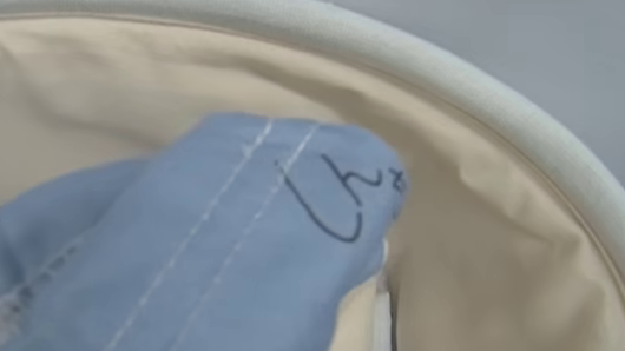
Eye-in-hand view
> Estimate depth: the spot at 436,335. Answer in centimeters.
23.5 cm from the camera.
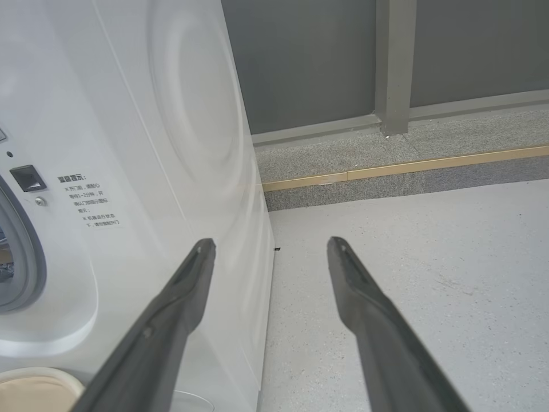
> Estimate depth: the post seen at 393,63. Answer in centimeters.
90.6 cm from the camera.
